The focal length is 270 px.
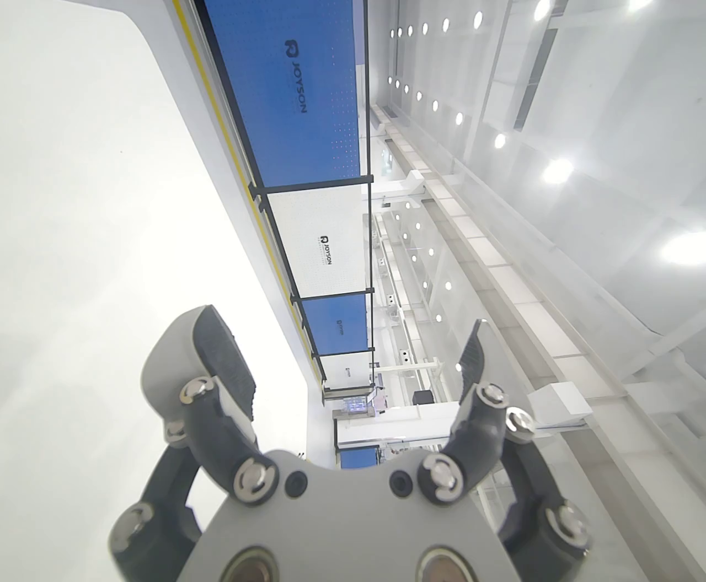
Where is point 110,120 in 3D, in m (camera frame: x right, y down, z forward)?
(-0.226, -0.178, 0.230)

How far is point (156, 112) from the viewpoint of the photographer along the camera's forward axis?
0.29 meters

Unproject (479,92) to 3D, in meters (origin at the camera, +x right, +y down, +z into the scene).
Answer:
(2.000, -3.232, 3.694)

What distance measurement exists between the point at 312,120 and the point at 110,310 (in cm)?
221.9

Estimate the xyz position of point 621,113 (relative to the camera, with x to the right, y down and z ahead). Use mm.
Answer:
(2409, -1695, 2031)

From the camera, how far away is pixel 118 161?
23.9cm

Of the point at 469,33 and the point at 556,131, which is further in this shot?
the point at 469,33

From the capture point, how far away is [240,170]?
2017mm

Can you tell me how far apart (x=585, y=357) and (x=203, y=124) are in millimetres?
4352

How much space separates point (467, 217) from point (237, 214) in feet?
13.55

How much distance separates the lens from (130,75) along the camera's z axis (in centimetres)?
25.5

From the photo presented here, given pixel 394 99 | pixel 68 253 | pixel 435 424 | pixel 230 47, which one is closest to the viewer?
pixel 68 253

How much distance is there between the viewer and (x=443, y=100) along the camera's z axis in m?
4.60

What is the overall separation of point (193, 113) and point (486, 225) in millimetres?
4311

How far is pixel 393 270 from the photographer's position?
6227 millimetres

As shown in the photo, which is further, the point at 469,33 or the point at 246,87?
the point at 469,33

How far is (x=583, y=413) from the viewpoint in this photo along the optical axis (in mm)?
2568

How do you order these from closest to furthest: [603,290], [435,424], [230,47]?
[230,47] → [603,290] → [435,424]

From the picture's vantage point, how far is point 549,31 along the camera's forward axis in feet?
8.10

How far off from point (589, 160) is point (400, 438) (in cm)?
393.1

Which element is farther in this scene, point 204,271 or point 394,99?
point 394,99

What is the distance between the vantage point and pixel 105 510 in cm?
19.2

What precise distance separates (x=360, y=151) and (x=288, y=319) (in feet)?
6.06
